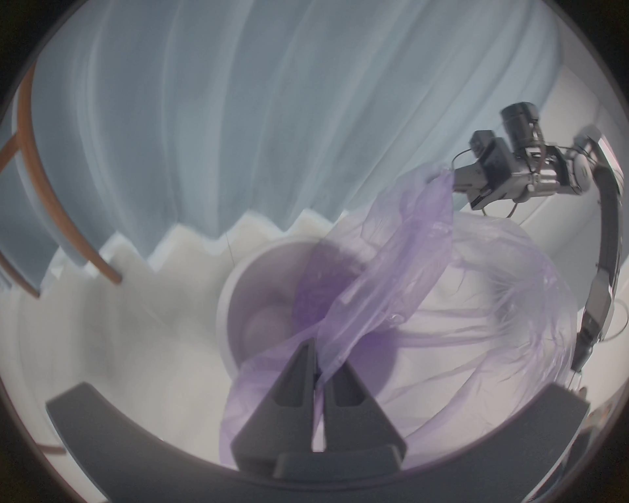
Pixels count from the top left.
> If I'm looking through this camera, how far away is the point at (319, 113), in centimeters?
24.9 cm
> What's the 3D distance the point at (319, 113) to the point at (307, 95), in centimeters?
4.3 cm
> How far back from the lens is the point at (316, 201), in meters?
0.558 m
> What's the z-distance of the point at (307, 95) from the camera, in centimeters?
23.3 cm
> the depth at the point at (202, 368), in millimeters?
253 mm
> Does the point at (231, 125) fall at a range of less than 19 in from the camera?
Yes
